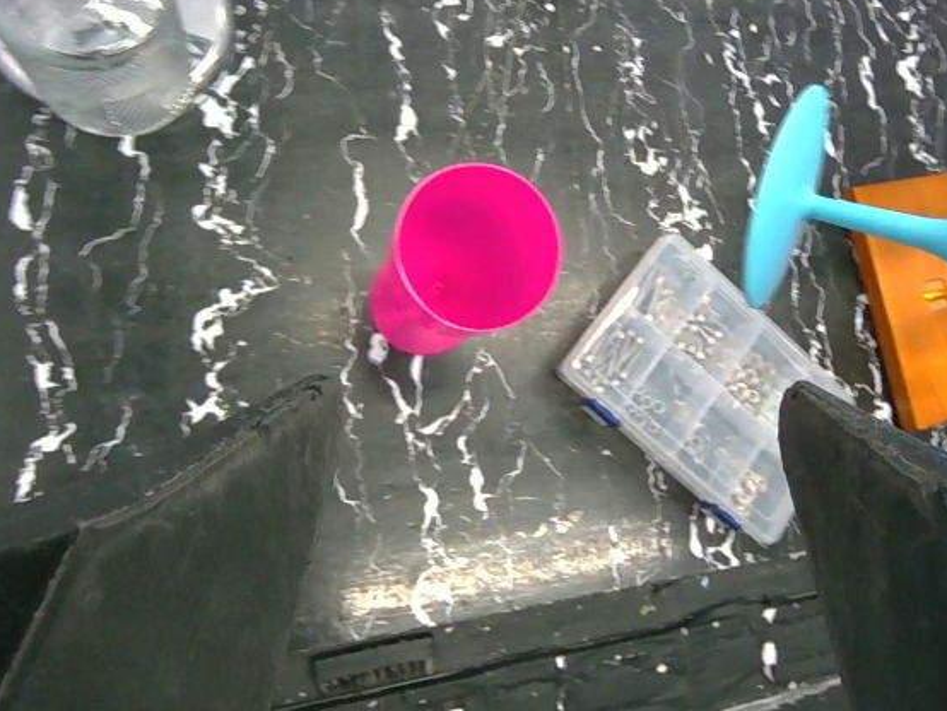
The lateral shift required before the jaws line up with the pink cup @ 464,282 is 6.1 centimeters left.
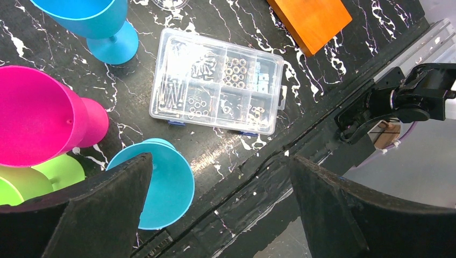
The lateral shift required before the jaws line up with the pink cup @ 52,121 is 20.6 centimeters left.
